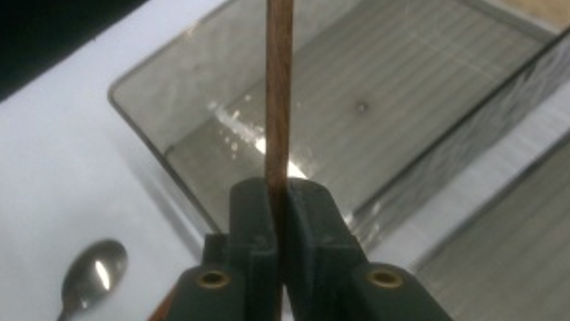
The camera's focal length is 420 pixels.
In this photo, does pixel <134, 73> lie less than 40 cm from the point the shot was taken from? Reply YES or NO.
YES

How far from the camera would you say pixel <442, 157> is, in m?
0.206

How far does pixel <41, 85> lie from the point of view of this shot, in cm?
35.6

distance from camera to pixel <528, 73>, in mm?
209

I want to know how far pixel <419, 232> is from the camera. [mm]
246

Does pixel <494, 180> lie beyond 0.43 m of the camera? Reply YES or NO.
NO

